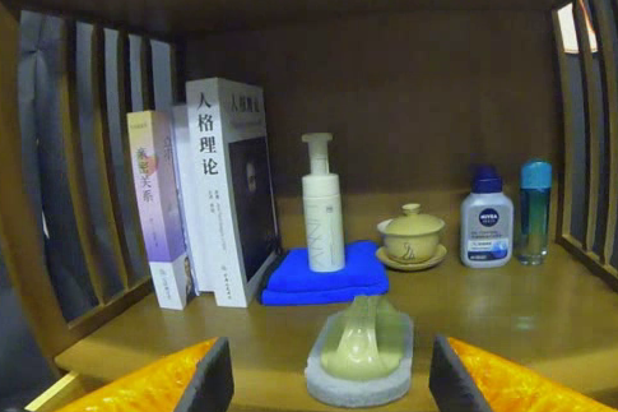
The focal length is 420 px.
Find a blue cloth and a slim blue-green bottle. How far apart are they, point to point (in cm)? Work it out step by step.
Blue cloth: pixel (296, 286), depth ≈ 42.2 cm
Slim blue-green bottle: pixel (534, 174), depth ≈ 44.4 cm
Gap in the image plane ≈ 30.2 cm
Depth gap = 44.4 - 42.2 = 2.2 cm
Total distance = √(gap in the image plane² + depth gap²) = √(30.2² + 2.2²) = 30.3 cm
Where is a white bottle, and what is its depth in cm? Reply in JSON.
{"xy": [319, 186], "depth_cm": 46.9}
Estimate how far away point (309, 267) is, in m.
0.47
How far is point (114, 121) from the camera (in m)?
0.41
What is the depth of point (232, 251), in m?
0.41
